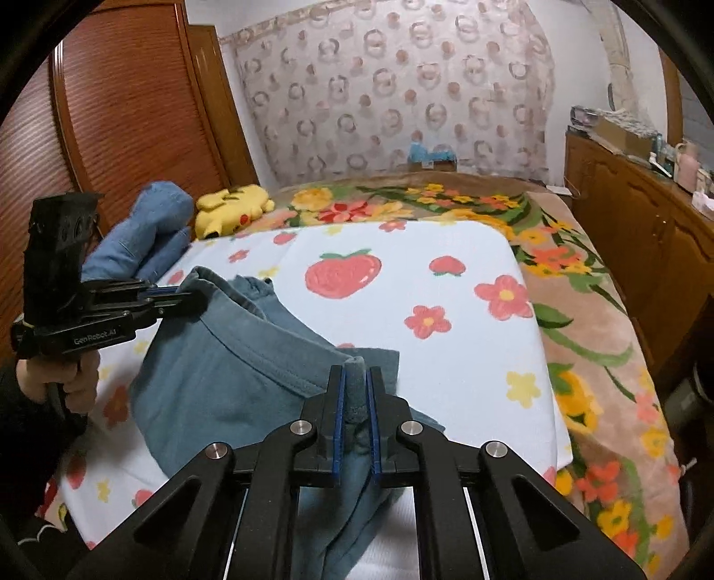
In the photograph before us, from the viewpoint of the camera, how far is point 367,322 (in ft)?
0.741

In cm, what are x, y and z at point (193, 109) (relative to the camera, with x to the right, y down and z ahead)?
(-71.3, -88.6, 84.4)

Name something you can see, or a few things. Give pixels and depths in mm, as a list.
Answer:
- yellow plush toy (232, 208): 985 mm
- pants (223, 384): 149 mm
- floral blanket (594, 321): 427 mm

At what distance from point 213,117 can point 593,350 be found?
5.248 feet

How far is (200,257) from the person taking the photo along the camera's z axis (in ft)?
1.282

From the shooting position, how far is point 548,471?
0.110 metres

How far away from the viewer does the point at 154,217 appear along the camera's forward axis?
344mm

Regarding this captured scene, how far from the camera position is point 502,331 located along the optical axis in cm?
19.0

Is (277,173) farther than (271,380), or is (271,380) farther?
(277,173)

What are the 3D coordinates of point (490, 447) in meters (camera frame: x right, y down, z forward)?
(0.038, 0.039, 0.065)

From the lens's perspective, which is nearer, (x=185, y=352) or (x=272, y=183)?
(x=185, y=352)

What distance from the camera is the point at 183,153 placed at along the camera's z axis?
86.9cm

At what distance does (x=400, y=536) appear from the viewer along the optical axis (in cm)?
10.5

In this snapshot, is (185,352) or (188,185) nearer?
(185,352)

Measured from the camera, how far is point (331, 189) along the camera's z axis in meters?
1.213

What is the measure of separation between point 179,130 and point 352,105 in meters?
1.179

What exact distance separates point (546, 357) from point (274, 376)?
466 mm

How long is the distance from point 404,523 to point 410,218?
0.931 metres
